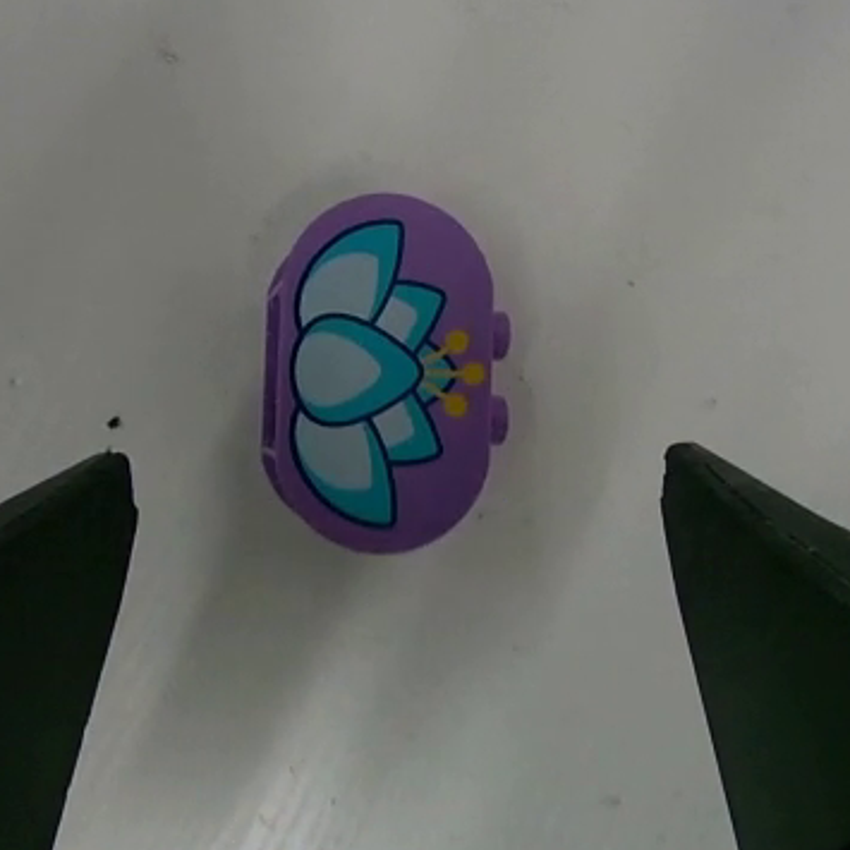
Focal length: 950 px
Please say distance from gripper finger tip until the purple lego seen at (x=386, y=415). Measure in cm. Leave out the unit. 1.7
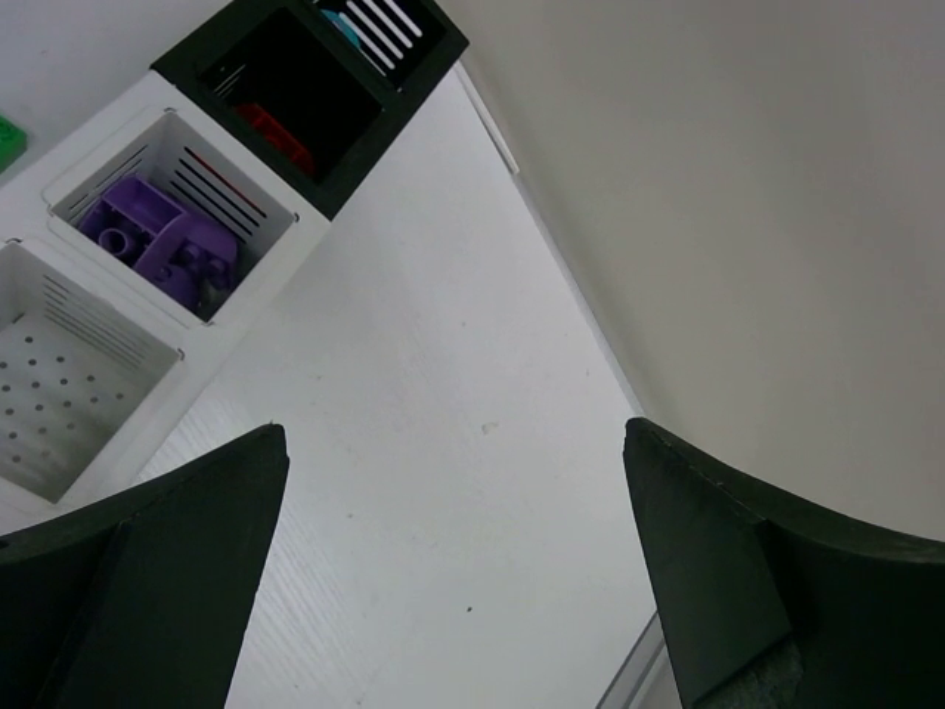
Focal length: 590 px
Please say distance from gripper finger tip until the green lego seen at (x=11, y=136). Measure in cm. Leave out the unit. 33.9
